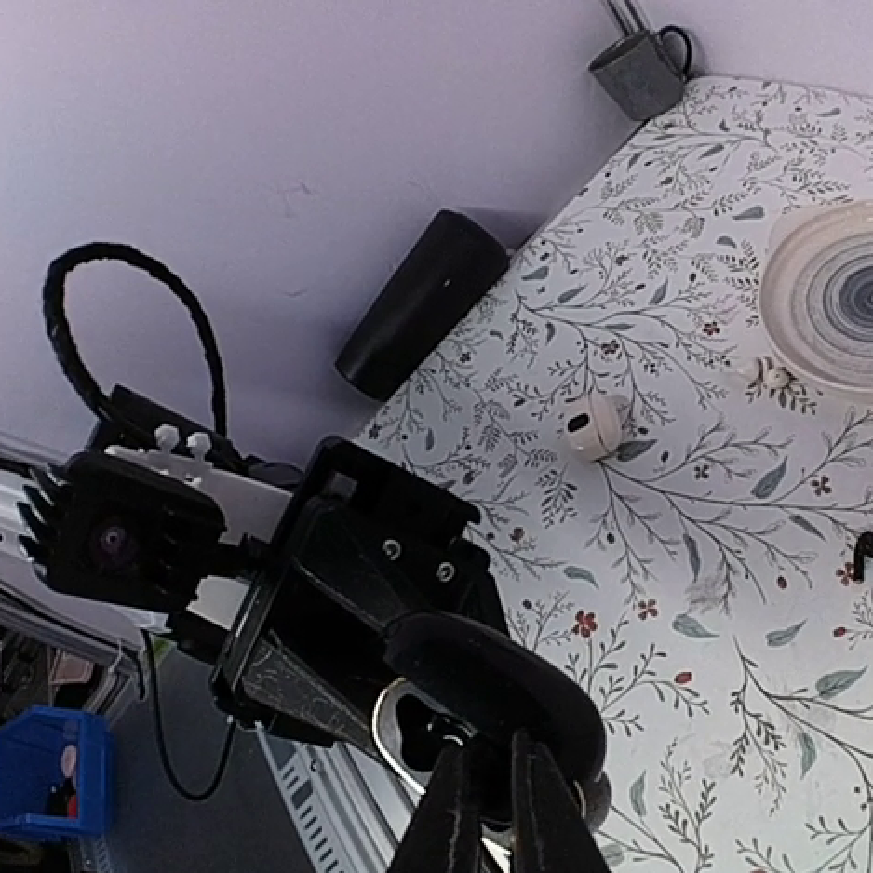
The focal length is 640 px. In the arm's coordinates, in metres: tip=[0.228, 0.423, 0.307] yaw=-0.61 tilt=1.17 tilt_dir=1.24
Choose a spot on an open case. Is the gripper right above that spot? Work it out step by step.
Open case: at (501, 695)
Where the gripper would land: (778, 798)
Gap right in the image ~ -0.004 m
Gap up in the image ~ 0.015 m
Image right, in the arm's axes = (cos(yaw), sin(yaw)) = (cos(-0.61), sin(-0.61)) = (0.820, -0.573)
Image up, in the arm's axes = (-sin(yaw), cos(yaw)) = (0.573, 0.820)
Move = gap right * image right + gap up * image up = -0.004 * (0.820, -0.573) + 0.015 * (0.573, 0.820) = (0.005, 0.015) m
Target = tip + move = (0.228, 0.423) + (0.005, 0.015) = (0.233, 0.438) m
Distance to move = sqrt(0.005**2 + 0.015**2) = 0.016 m
Lined up (within 0.02 m)? 0.016 < 0.02, so yes
